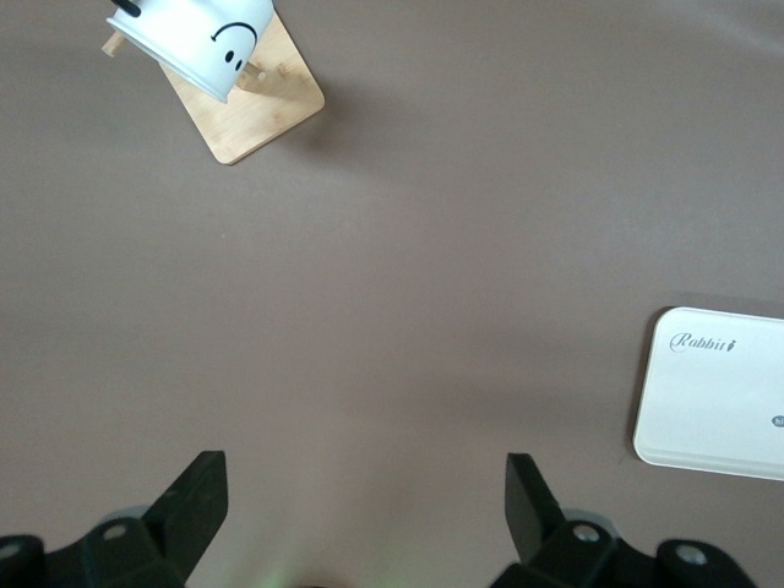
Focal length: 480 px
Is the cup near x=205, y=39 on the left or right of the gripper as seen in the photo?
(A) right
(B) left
B
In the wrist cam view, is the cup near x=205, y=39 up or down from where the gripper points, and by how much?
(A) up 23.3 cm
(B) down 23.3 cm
A
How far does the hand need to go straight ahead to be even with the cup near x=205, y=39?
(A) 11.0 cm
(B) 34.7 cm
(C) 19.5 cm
C
